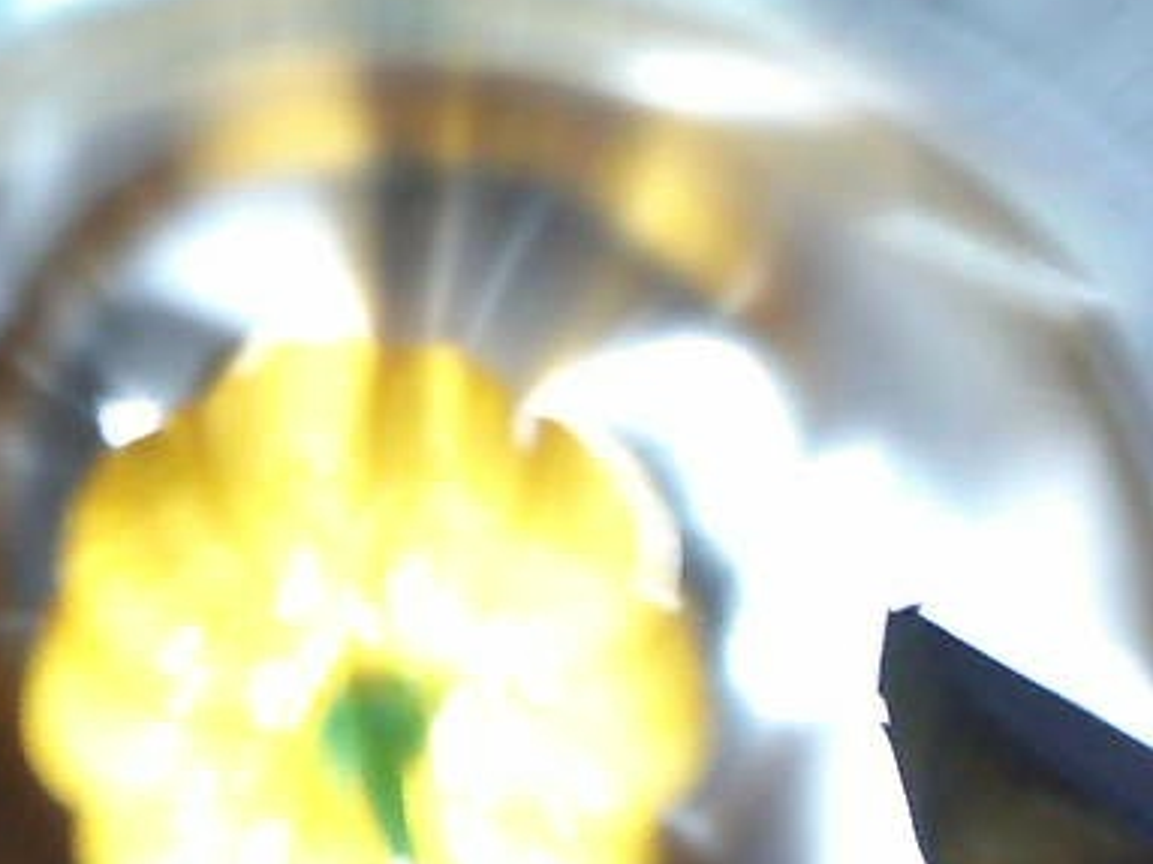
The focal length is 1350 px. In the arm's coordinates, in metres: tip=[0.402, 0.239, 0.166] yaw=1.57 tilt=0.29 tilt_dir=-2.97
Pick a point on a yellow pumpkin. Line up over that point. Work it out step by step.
Yellow pumpkin: at (371, 666)
Going straight down, the gripper lands at: (429, 584)
Error right in the picture: about -0.006 m
Error up in the picture: about -0.010 m
Picture right, in the arm's axes = (cos(yaw), sin(yaw)) = (cos(1.57), sin(1.57)) = (0.001, 1.000)
Picture up, in the arm's axes = (-sin(yaw), cos(yaw)) = (-1.000, 0.001)
Move = error right * picture right + error up * picture up = -0.006 * (0.001, 1.000) + (-0.010) * (-1.000, 0.001) = (0.010, -0.006) m
Target = tip + move = (0.402, 0.239) + (0.010, -0.006) = (0.412, 0.233) m
Distance to move = sqrt(0.010^2 + (-0.006)^2) = 0.012 m
Lined up already (within 0.02 m)? 0.012 < 0.02, so yes
